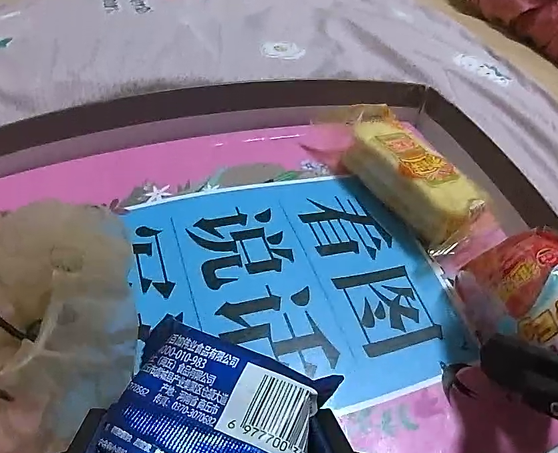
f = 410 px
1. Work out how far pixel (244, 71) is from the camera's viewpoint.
278 mm.
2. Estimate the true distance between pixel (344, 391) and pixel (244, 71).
224 mm.
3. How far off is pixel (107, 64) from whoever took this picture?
277 mm.
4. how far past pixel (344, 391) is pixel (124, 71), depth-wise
131 mm.
